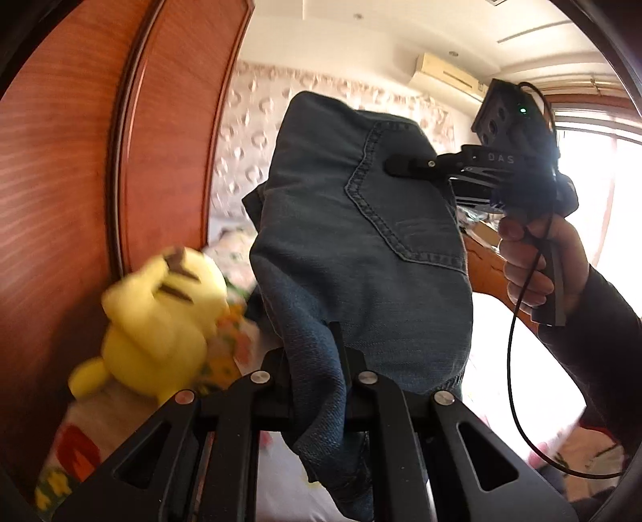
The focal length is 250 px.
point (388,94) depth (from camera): 174.0 cm
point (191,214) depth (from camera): 102.5 cm
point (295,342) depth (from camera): 9.2 cm
